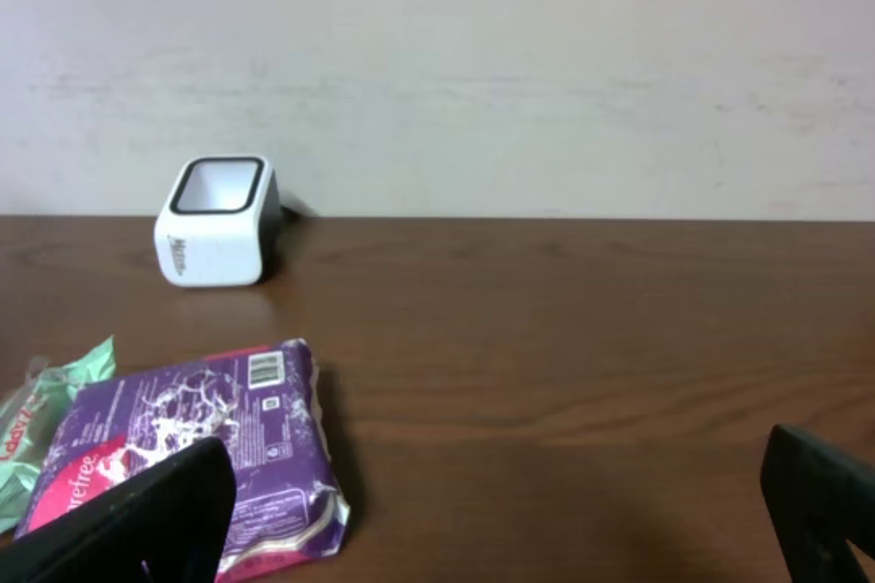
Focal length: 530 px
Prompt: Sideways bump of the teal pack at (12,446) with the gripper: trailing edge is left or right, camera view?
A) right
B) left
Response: A)

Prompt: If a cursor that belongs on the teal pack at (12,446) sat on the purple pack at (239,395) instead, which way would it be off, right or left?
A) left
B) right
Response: B)

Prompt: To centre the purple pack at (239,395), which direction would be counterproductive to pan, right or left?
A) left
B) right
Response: B)

